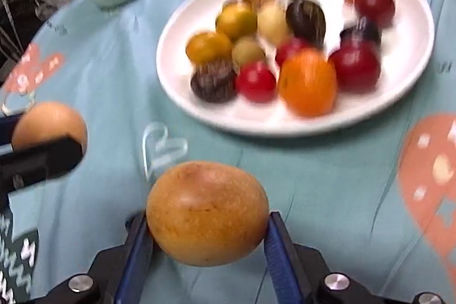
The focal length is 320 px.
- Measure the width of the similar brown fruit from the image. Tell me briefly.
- Maybe 4.1 centimetres.
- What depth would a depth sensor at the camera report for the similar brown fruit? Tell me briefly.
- 10.0 centimetres, roughly.
